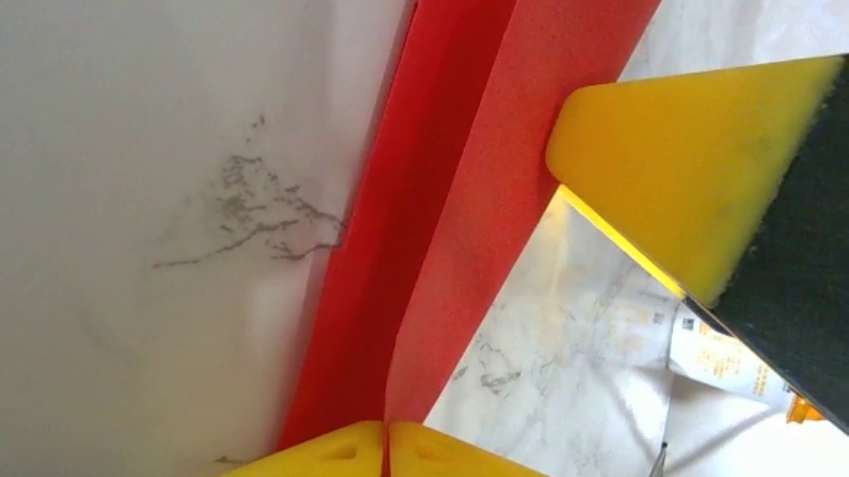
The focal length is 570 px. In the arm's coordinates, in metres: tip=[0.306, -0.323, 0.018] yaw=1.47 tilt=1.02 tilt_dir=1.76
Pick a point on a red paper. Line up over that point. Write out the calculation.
Red paper: pixel (531, 15)
Going straight down, the gripper lands at: (348, 436)
Offset right in the image ≈ 0.031 m
Offset up in the image ≈ 0.070 m
Image right, in the arm's axes = (cos(yaw), sin(yaw)) = (cos(1.47), sin(1.47)) = (0.101, 0.995)
Image up, in the arm's axes = (-sin(yaw), cos(yaw)) = (-0.995, 0.101)
Move = offset right × image right + offset up × image up = 0.031 × (0.101, 0.995) + 0.070 × (-0.995, 0.101) = (-0.067, 0.038) m
Goal = tip + move = (0.306, -0.323) + (-0.067, 0.038) = (0.239, -0.285) m
Distance to move = √((-0.067)² + 0.038²) = 0.077 m
Lined up already (within 0.02 m)? 0.077 ≥ 0.02, so no
